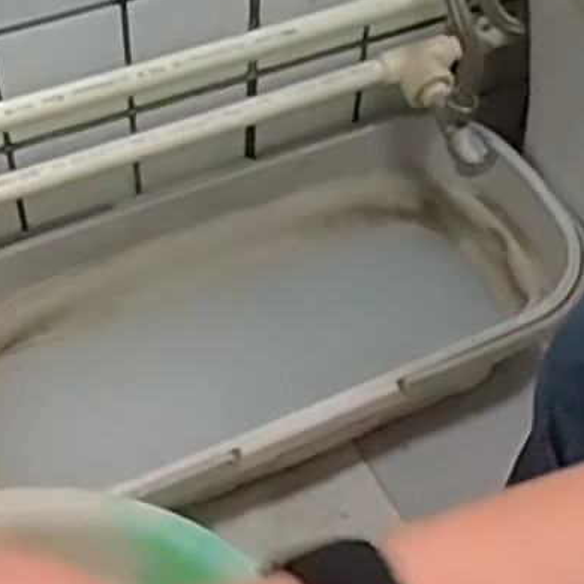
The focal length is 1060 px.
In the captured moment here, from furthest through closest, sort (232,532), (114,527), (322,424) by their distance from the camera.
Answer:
(232,532), (322,424), (114,527)

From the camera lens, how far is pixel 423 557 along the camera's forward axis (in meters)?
0.296

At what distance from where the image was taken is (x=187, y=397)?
3.060ft

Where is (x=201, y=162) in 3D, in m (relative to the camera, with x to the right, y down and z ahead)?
(-0.076, -0.108, 0.883)

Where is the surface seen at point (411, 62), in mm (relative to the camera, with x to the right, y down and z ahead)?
(92, -178, 830)

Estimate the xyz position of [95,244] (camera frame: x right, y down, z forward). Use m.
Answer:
(-0.159, -0.038, 0.848)

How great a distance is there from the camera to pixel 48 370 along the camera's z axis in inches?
34.87

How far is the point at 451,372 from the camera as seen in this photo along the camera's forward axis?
0.788 m

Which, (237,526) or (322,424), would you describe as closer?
(322,424)

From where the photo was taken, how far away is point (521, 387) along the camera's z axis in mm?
879

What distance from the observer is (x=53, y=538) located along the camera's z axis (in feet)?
2.178

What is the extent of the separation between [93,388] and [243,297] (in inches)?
6.09

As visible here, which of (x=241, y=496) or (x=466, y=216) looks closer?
(x=241, y=496)

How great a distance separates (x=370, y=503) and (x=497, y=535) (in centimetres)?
60.1

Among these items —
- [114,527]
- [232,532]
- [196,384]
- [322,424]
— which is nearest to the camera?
[114,527]

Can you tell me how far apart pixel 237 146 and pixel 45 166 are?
18.1cm

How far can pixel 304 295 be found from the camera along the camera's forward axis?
0.957m

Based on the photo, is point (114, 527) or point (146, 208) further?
point (146, 208)

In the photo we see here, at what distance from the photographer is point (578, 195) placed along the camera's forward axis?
2.771 ft

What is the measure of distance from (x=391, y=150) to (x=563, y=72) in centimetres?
18.4

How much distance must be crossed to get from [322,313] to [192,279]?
5.01 inches

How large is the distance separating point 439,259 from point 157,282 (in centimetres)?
25.8

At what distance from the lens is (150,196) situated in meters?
0.864
